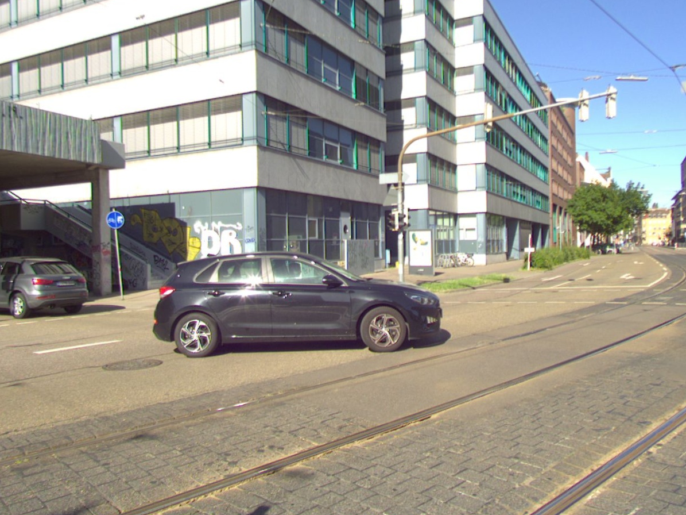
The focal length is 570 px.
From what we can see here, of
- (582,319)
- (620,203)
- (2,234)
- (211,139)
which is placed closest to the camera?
(582,319)

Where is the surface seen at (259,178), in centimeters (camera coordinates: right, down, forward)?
(-338, -311, 2299)

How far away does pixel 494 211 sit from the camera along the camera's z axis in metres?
47.3

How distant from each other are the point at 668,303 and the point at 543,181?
212ft

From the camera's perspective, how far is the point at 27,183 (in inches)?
937

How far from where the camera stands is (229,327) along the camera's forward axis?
26.1ft

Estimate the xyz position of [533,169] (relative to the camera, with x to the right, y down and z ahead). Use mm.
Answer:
(22556, -10075, 68150)

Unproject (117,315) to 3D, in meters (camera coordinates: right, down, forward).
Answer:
(-6.82, 1.68, 17.17)

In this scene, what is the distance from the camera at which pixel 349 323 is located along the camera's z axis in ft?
25.7

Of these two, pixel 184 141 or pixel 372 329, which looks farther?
pixel 184 141

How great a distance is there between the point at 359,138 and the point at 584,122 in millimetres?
16345

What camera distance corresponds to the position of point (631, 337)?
9.16m

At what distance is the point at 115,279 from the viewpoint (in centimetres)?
2407

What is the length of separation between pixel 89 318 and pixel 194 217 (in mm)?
9243

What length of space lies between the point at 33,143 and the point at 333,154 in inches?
608

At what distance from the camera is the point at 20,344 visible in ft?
35.6

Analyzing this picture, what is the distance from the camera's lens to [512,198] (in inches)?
2171

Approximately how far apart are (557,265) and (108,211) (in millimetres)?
34199

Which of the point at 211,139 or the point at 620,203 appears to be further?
the point at 620,203

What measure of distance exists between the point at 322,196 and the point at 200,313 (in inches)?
794

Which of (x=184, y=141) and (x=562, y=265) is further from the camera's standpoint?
(x=562, y=265)

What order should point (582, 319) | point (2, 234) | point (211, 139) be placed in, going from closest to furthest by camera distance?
point (582, 319)
point (211, 139)
point (2, 234)

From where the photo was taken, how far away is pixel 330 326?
793 cm
